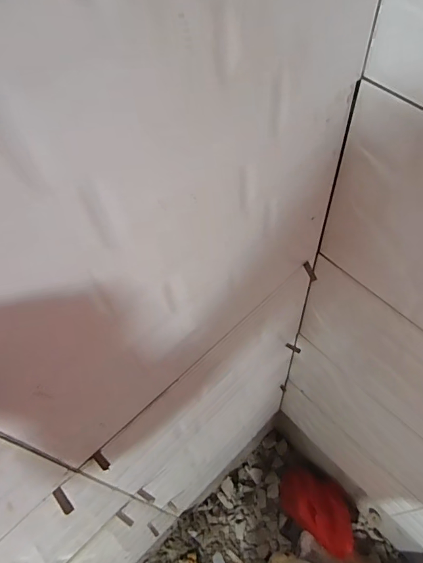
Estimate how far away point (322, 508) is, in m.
1.24
